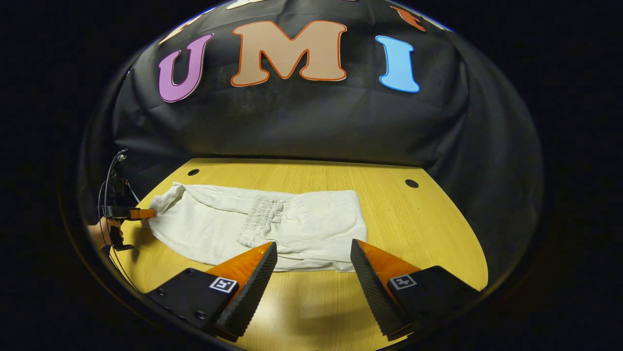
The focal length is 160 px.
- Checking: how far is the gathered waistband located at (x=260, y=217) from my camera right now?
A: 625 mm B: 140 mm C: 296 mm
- C
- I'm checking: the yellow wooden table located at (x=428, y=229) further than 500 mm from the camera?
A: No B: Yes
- A
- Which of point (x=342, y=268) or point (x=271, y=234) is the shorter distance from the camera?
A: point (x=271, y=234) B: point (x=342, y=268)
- B
